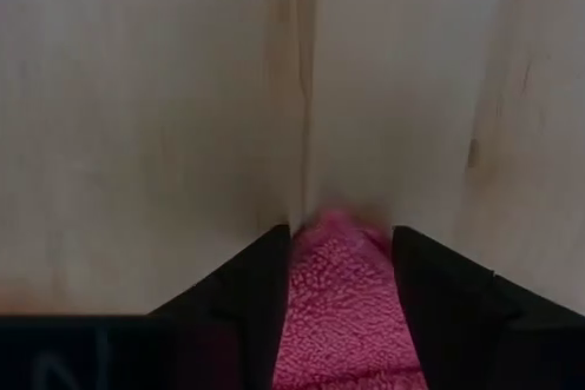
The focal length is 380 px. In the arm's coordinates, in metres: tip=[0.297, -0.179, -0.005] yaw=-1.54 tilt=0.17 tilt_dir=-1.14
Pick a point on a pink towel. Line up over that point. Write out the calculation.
Pink towel: pixel (347, 346)
Where the gripper would land: (347, 247)
Error right in the image ≈ -0.001 m
Error up in the image ≈ -0.031 m
Image right, in the arm's axes = (cos(yaw), sin(yaw)) = (cos(-1.54), sin(-1.54)) = (0.031, -1.000)
Image up, in the arm's axes = (-sin(yaw), cos(yaw)) = (1.000, 0.031)
Move = error right × image right + error up × image up = -0.001 × (0.031, -1.000) + (-0.031) × (1.000, 0.031) = (-0.031, 0.000) m
New position = tip + move = (0.297, -0.179) + (-0.031, 0.000) = (0.266, -0.179) m
Distance to move = √((-0.031)² + 0.000²) = 0.031 m
Lined up before the move (within 0.02 m)? 0.031 ≥ 0.02, so no
